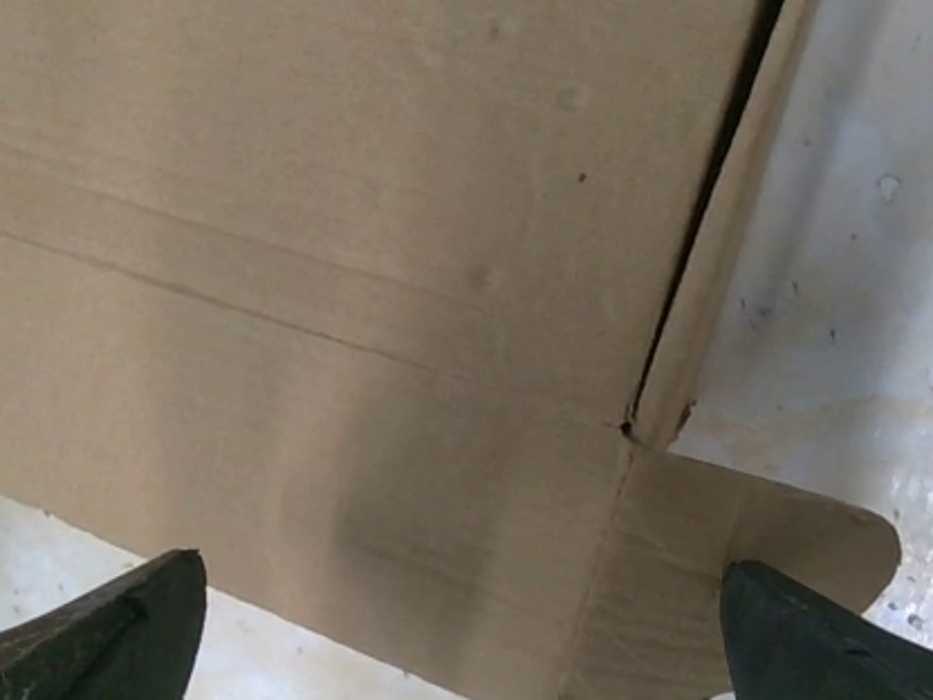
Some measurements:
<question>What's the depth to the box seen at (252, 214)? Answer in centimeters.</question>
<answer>15.8</answer>
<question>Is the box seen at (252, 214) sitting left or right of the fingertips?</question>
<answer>left</answer>
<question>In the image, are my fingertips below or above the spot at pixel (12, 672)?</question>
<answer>above</answer>
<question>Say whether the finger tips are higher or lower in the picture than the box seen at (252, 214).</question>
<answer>lower</answer>
